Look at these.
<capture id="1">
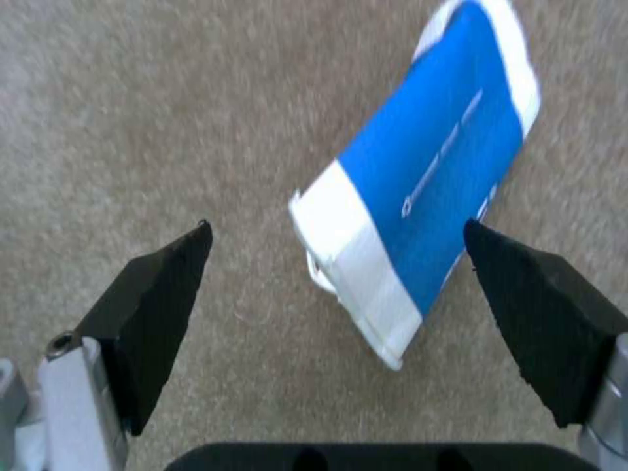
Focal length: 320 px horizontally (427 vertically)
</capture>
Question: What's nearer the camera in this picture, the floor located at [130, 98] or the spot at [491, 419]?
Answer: the spot at [491, 419]

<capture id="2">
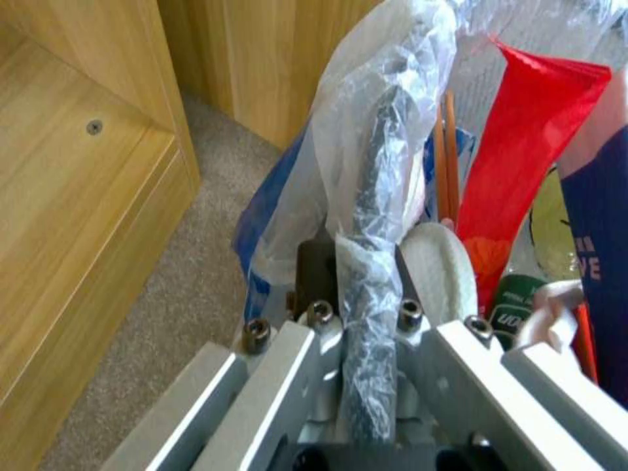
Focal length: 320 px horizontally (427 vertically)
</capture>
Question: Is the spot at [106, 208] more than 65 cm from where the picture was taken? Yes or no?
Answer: no

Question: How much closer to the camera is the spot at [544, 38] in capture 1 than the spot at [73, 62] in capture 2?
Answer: 16.3 cm

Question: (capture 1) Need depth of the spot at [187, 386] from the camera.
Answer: 21.8 cm

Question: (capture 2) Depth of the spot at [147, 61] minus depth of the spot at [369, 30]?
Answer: 13.5 cm

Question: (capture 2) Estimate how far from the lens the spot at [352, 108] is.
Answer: 11.4 cm

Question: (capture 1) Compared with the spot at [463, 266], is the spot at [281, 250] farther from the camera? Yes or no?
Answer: yes

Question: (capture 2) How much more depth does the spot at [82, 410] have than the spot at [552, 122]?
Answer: 18.4 cm

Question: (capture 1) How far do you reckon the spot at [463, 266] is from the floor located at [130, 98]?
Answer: 24.2 cm

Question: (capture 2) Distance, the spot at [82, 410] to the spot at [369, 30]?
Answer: 36.6 cm

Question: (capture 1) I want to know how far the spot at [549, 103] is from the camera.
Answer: 16.1 cm

